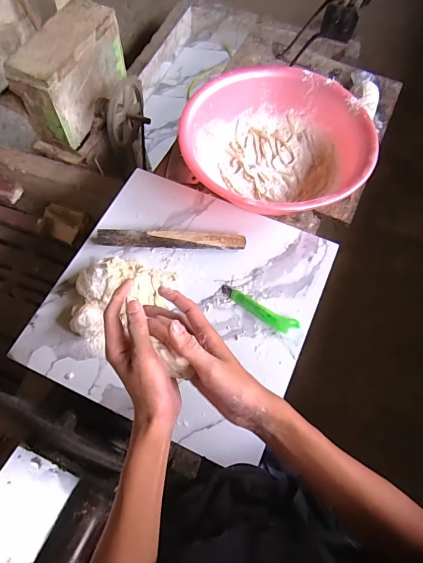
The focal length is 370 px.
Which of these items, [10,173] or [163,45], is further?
[163,45]

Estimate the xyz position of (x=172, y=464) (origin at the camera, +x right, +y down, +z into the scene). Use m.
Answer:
(-0.112, 0.524, 1.066)

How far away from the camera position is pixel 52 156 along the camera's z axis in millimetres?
1148

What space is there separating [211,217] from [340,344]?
4.706ft

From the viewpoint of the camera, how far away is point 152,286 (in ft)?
2.43

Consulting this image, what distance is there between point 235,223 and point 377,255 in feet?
4.54

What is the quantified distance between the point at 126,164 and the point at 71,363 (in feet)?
2.71

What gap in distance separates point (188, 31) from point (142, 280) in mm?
2192

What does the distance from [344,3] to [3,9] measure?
1.54 meters

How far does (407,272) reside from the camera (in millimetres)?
1893

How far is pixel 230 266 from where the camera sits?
77.2 centimetres

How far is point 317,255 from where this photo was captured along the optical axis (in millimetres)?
795

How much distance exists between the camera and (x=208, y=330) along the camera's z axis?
39.8cm

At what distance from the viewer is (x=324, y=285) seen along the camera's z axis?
2.485ft

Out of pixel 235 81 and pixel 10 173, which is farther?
pixel 10 173

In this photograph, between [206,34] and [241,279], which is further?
[206,34]

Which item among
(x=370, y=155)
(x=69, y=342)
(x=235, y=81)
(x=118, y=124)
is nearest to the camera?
(x=69, y=342)

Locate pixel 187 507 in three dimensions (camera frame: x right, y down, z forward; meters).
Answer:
(-0.032, 0.309, 0.508)

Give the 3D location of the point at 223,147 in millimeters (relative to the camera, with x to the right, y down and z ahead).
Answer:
(30, -335, 927)

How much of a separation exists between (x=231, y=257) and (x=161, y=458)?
1.549 feet

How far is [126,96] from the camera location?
1.12 metres

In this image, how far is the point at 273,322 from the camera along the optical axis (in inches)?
28.36

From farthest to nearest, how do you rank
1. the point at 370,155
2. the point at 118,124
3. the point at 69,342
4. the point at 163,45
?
1. the point at 163,45
2. the point at 118,124
3. the point at 370,155
4. the point at 69,342
